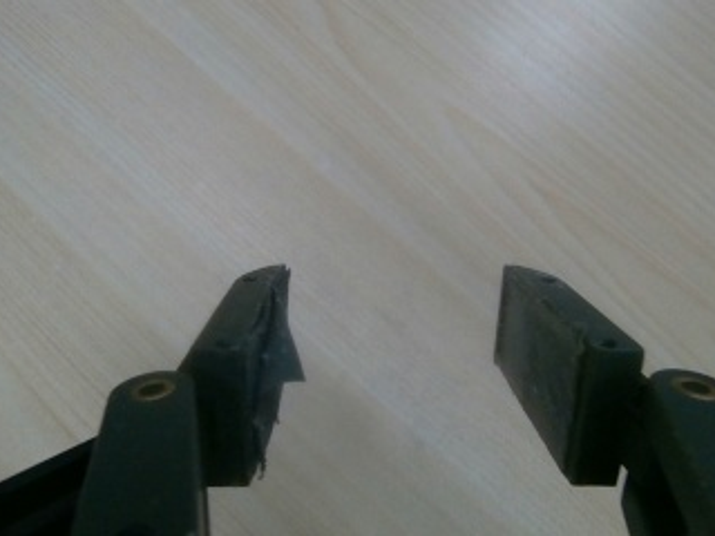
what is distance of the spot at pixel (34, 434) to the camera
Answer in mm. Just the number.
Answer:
148
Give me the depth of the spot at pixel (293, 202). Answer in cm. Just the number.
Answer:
19.1
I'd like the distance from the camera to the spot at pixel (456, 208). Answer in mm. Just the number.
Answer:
207
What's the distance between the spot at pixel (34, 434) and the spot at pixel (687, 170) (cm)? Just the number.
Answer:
30.0
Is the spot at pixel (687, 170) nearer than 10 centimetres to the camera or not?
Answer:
Nope
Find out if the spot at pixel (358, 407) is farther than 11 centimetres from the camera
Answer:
Yep
